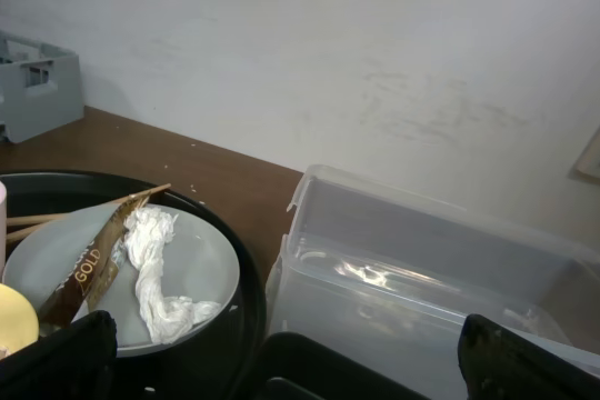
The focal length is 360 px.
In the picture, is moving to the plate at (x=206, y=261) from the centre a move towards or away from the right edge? Away from.
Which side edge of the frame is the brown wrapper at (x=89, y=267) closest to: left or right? Left.
